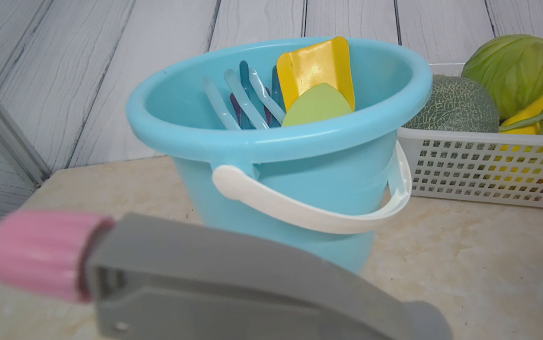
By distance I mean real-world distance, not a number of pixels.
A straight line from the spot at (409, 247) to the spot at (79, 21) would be 0.564 meters long.
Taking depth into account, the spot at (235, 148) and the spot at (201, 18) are 0.418 meters apart.
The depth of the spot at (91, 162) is 0.571 meters.
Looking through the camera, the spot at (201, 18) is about 0.474 meters away.
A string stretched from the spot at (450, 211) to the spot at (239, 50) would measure 0.290 meters.
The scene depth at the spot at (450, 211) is 0.306 meters.
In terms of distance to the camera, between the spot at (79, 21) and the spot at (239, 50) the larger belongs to the spot at (79, 21).
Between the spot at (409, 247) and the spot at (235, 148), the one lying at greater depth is the spot at (409, 247).
